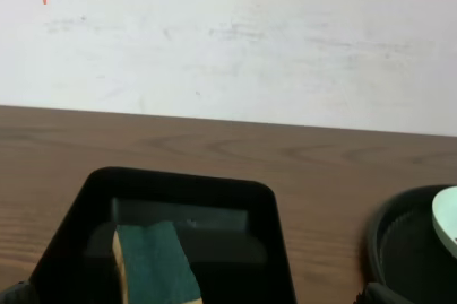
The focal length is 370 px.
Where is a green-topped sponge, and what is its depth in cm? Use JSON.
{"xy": [158, 285], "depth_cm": 26.7}
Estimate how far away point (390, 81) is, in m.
0.619
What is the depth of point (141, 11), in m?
0.533
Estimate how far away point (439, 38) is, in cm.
59.0
